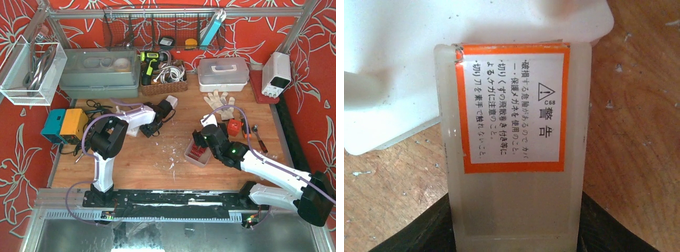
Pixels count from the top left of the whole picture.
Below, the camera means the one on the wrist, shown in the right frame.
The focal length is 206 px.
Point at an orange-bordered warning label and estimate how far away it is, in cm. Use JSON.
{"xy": [512, 108], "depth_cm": 6.1}
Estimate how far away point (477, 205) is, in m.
0.068
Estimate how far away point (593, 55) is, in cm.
9.4
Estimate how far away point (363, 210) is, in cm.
10.1
